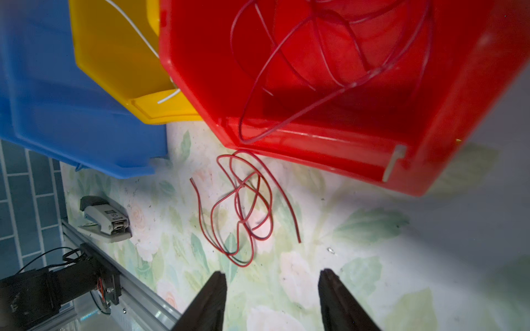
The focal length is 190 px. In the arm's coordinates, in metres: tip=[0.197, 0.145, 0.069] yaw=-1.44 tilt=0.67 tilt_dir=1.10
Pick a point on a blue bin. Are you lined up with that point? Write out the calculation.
Blue bin: pixel (69, 119)
Spot straight below the gripper: (309, 235)
Gap right in the picture: about -0.170 m
Gap up in the picture: about 0.083 m
Picture right, in the arm's axes = (cos(yaw), sin(yaw)) = (cos(-1.44), sin(-1.44)) = (0.130, -0.991)
Picture up, in the arm's axes = (-sin(yaw), cos(yaw)) = (0.991, 0.130)
Move = gap right * picture right + gap up * picture up = -0.170 * (0.130, -0.991) + 0.083 * (0.991, 0.130) = (0.060, 0.179) m
Target = tip + move = (0.197, 0.145) + (0.060, 0.179) = (0.257, 0.324) m
Distance to move = sqrt(0.060^2 + 0.179^2) = 0.189 m
Lined up (within 0.02 m)? 0.189 >= 0.02, so no
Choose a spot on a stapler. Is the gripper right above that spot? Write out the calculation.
Stapler: pixel (107, 226)
Spot straight below the gripper: (309, 235)
Gap right in the picture: about -0.329 m
Gap up in the picture: about -0.056 m (as if seen from straight overhead; perspective puts the point's pixel above the landing spot)
Picture right, in the arm's axes = (cos(yaw), sin(yaw)) = (cos(-1.44), sin(-1.44)) = (0.130, -0.991)
Picture up, in the arm's axes = (-sin(yaw), cos(yaw)) = (0.991, 0.130)
Move = gap right * picture right + gap up * picture up = -0.329 * (0.130, -0.991) + (-0.056) * (0.991, 0.130) = (-0.098, 0.319) m
Target = tip + move = (0.197, 0.145) + (-0.098, 0.319) = (0.099, 0.464) m
Distance to move = sqrt((-0.098)^2 + 0.319^2) = 0.334 m
Lined up (within 0.02 m)? 0.334 >= 0.02, so no
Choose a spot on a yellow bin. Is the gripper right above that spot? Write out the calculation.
Yellow bin: pixel (114, 56)
Spot straight below the gripper: (309, 235)
Gap right in the picture: about -0.156 m
Gap up in the picture: about 0.134 m
Picture right, in the arm's axes = (cos(yaw), sin(yaw)) = (cos(-1.44), sin(-1.44)) = (0.130, -0.991)
Picture up, in the arm's axes = (-sin(yaw), cos(yaw)) = (0.991, 0.130)
Move = gap right * picture right + gap up * picture up = -0.156 * (0.130, -0.991) + 0.134 * (0.991, 0.130) = (0.113, 0.172) m
Target = tip + move = (0.197, 0.145) + (0.113, 0.172) = (0.310, 0.317) m
Distance to move = sqrt(0.113^2 + 0.172^2) = 0.206 m
Lined up (within 0.02 m)? 0.206 >= 0.02, so no
